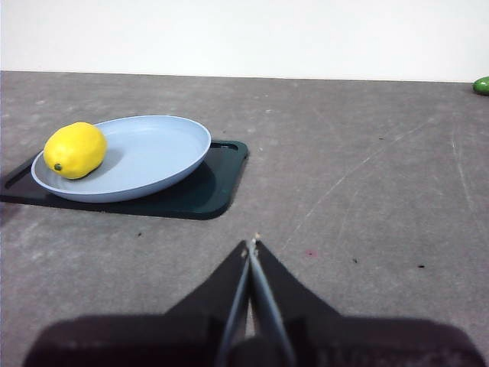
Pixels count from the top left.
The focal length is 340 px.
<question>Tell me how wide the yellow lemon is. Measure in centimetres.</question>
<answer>6.8 cm.</answer>
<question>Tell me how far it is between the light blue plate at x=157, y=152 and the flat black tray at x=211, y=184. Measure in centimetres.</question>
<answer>10.1 cm.</answer>
